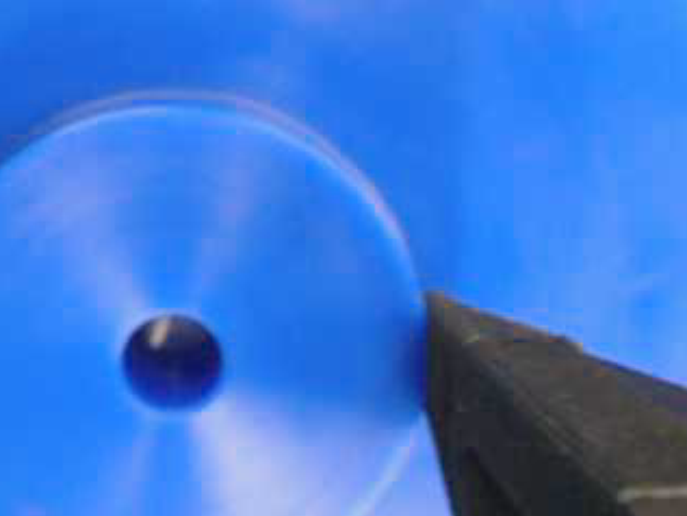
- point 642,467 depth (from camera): 10 cm
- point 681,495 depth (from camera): 10 cm
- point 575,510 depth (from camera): 11 cm
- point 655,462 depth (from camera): 11 cm
